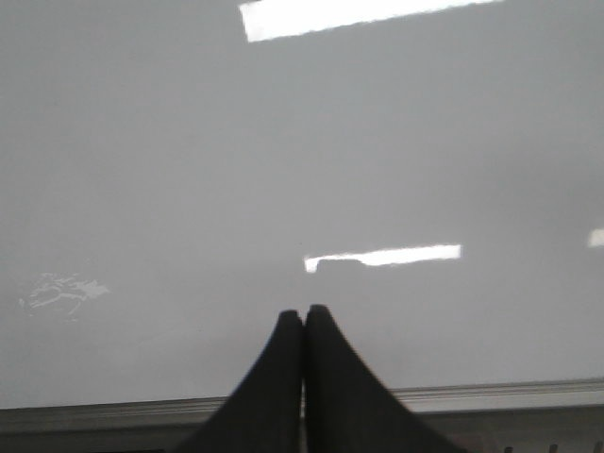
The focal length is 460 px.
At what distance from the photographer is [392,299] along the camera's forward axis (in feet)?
1.148

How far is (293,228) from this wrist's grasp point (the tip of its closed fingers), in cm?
24.1

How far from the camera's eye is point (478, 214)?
34.7 centimetres

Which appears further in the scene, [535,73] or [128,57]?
[128,57]

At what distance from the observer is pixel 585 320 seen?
339mm

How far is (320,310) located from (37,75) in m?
0.378

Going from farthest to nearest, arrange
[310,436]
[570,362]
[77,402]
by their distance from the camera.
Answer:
[77,402] → [570,362] → [310,436]

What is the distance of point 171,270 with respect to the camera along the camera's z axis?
364 millimetres

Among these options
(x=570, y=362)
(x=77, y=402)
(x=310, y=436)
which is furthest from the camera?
(x=77, y=402)

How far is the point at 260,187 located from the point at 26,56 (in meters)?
0.223

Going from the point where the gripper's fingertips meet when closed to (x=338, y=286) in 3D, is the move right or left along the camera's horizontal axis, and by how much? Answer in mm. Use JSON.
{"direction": "right", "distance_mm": 24}

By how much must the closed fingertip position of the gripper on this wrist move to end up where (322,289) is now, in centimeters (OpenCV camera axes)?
(1.2, 2.4, 23.6)

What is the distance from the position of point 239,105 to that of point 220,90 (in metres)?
0.019

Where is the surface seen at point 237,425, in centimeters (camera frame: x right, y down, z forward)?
(-1.0, 3.0, 6.7)

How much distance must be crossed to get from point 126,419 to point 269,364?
0.325 meters

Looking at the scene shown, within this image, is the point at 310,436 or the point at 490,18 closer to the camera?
the point at 310,436

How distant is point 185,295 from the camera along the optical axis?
1.186 ft

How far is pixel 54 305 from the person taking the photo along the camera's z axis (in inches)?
14.58

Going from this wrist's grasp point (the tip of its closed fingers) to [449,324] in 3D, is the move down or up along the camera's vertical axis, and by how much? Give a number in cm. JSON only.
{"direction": "down", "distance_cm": 4.8}

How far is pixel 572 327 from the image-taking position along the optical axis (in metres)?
0.340

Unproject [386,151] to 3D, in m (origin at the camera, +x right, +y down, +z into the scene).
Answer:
(0.062, -0.050, 0.353)

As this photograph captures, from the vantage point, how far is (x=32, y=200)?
37.7 centimetres

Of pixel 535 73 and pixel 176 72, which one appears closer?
pixel 535 73

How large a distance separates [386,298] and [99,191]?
242 mm

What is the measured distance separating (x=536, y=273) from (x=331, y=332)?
29.5cm

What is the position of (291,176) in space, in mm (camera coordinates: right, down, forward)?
(-11, -31, 359)

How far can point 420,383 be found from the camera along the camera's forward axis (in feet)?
1.136
